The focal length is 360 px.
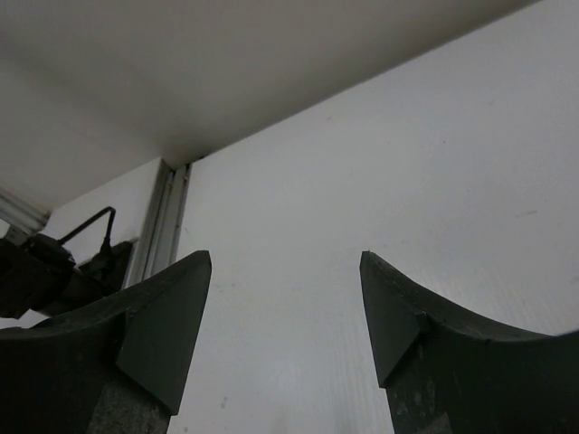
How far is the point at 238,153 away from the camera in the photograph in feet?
1.828

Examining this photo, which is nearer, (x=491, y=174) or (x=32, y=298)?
(x=491, y=174)

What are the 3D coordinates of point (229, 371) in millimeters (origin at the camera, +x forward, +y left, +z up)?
(322, 62, -143)

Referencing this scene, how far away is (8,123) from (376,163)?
0.600 metres

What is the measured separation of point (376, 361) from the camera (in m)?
0.121

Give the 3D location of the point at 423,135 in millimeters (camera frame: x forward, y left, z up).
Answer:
(405, -144, 91)

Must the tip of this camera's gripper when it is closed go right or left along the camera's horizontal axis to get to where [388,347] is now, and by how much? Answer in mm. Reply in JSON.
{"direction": "right", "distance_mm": 33}

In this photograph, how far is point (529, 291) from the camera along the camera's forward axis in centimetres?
25.6

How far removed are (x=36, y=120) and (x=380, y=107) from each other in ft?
1.813

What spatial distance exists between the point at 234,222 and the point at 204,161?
18.6 cm

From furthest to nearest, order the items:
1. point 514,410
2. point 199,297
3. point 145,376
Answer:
1. point 199,297
2. point 145,376
3. point 514,410

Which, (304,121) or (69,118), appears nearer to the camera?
(304,121)

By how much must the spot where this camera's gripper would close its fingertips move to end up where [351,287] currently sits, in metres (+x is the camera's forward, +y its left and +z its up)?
(0.172, -0.055, -0.048)

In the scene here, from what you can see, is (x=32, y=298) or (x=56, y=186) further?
(x=56, y=186)

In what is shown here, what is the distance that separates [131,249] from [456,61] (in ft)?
1.689

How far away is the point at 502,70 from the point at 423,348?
1.470 feet

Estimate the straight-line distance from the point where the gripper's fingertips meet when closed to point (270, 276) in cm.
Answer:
22.8

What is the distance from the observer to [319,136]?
491 millimetres

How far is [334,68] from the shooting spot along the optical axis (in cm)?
56.5

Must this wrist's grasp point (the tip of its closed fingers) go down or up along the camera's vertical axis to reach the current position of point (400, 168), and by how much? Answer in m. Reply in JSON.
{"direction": "up", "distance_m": 0.069}

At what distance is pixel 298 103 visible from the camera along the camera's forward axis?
1.968 ft

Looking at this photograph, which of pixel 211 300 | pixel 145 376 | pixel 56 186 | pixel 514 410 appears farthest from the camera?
pixel 56 186

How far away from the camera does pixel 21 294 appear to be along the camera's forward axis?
0.365 metres

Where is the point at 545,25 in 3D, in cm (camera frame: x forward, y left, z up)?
(43.1, -30.4, 23.1)

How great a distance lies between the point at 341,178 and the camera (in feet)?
1.373

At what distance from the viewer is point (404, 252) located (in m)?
0.321

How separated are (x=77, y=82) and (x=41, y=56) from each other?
53mm
